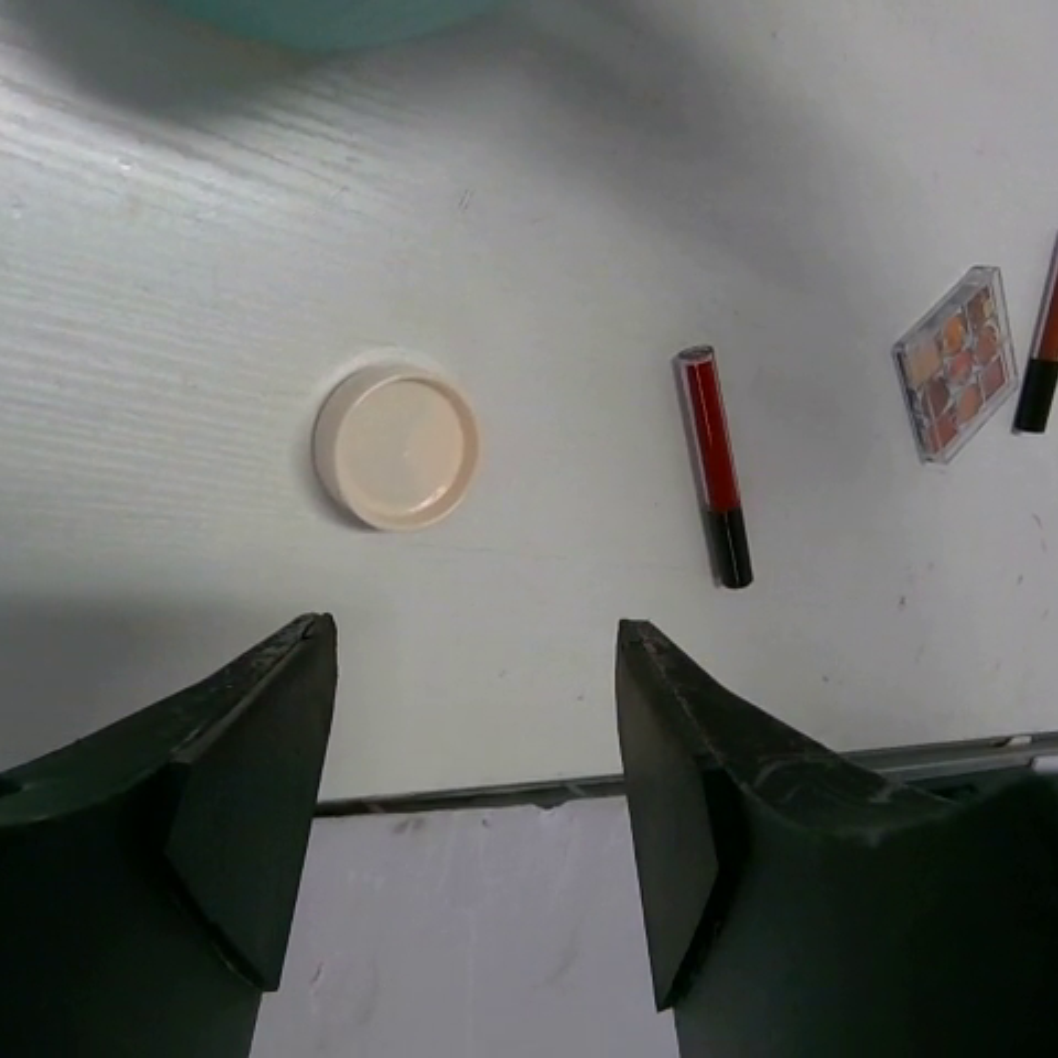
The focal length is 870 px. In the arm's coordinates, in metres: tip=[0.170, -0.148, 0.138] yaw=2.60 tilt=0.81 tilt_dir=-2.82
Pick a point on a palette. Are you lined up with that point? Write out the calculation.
Palette: pixel (953, 358)
Spot straight below the gripper: (240, 489)
Gap right in the picture ≈ 0.335 m
Gap up in the picture ≈ 0.022 m
Picture right, in the arm's axes = (cos(yaw), sin(yaw)) = (cos(2.60), sin(2.60)) = (-0.857, 0.516)
Picture up, in the arm's axes = (-sin(yaw), cos(yaw)) = (-0.516, -0.857)
Move = gap right × picture right + gap up × picture up = 0.335 × (-0.857, 0.516) + 0.022 × (-0.516, -0.857) = (-0.298, 0.154) m
Target = tip + move = (0.170, -0.148) + (-0.298, 0.154) = (-0.128, 0.006) m
Distance to move = √((-0.298)² + 0.154²) = 0.335 m
Lined up (within 0.02 m)? 0.335 ≥ 0.02, so no
